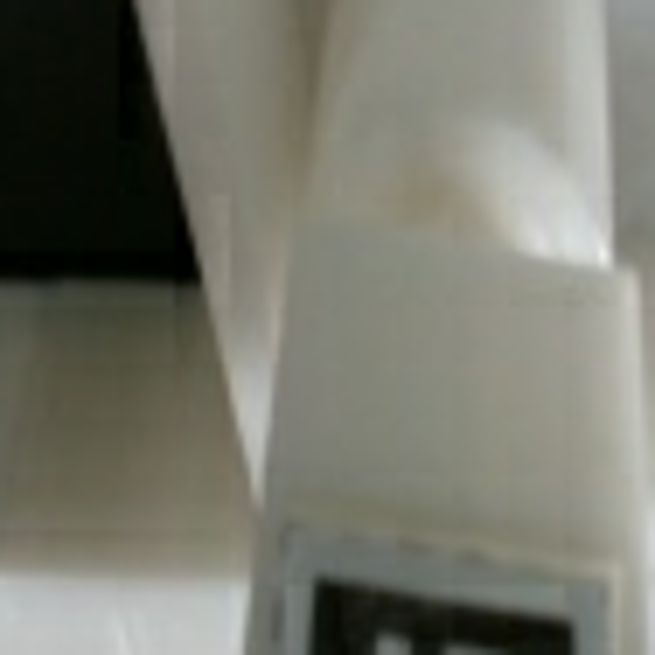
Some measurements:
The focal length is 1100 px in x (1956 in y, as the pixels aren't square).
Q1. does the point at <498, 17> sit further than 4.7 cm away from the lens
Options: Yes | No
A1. Yes

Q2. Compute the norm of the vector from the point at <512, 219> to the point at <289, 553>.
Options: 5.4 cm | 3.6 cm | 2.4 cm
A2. 3.6 cm

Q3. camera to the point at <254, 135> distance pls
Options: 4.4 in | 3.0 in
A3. 4.4 in

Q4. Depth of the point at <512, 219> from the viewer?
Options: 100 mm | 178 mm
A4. 100 mm

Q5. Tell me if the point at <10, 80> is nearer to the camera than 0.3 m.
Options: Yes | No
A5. Yes

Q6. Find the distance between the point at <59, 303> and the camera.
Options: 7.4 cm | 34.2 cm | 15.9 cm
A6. 15.9 cm

